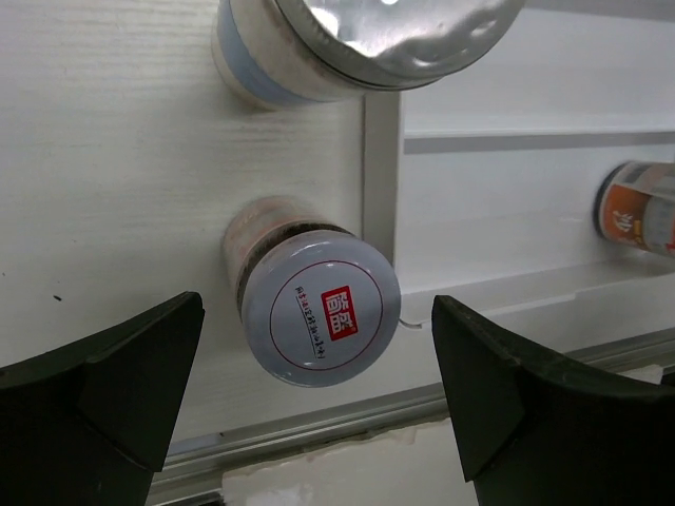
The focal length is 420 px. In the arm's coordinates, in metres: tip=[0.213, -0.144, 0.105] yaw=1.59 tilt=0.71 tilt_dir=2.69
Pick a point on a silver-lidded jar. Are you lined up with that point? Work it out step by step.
Silver-lidded jar: at (285, 53)
Where the gripper would land if lowered vertically: (314, 303)
Offset right in the picture ≈ -0.017 m
Offset up in the picture ≈ 0.076 m
Picture right, in the arm's axes = (cos(yaw), sin(yaw)) = (cos(1.59), sin(1.59)) = (-0.019, 1.000)
Picture up, in the arm's axes = (-sin(yaw), cos(yaw)) = (-1.000, -0.019)
Move = offset right * picture right + offset up * picture up = -0.017 * (-0.019, 1.000) + 0.076 * (-1.000, -0.019) = (-0.076, -0.018) m
Target = tip + move = (0.213, -0.144) + (-0.076, -0.018) = (0.137, -0.162) m
Length of the move = sqrt((-0.076)^2 + (-0.018)^2) = 0.078 m
Lined up (within 0.02 m)? 0.078 >= 0.02, so no
